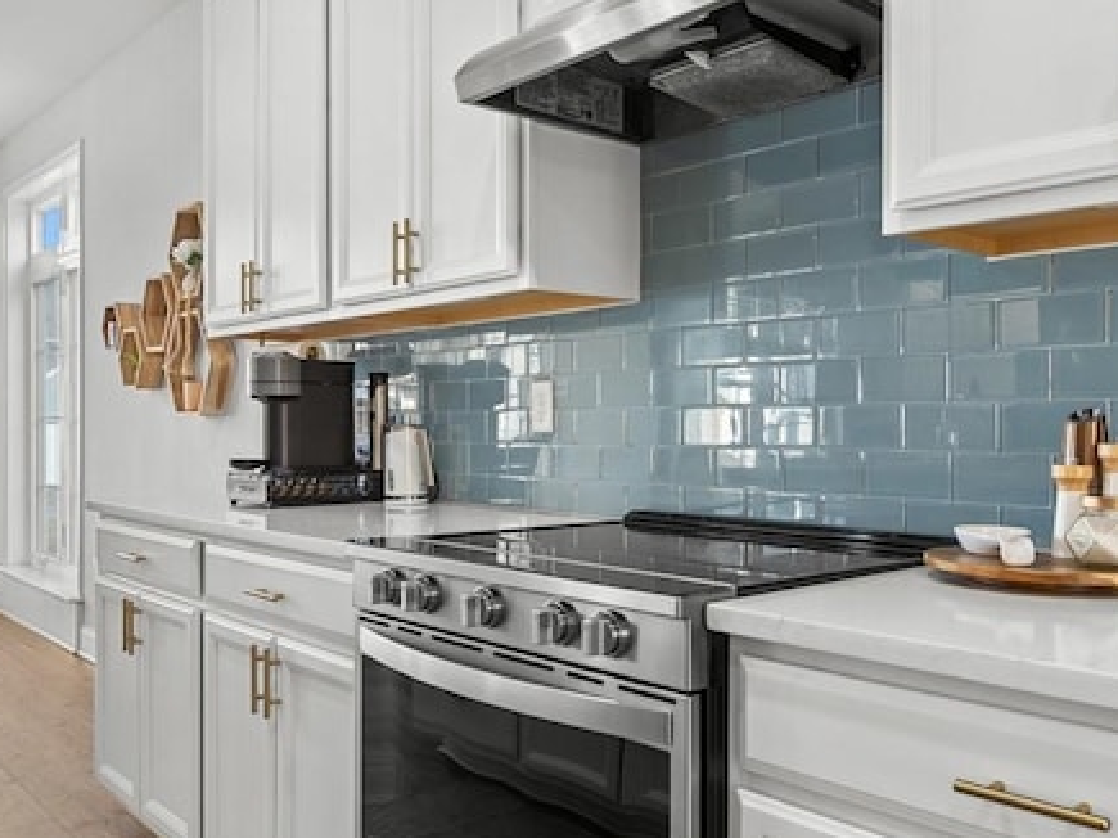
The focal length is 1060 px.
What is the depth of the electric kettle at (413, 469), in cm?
272.5
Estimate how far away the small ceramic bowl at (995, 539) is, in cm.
149.7
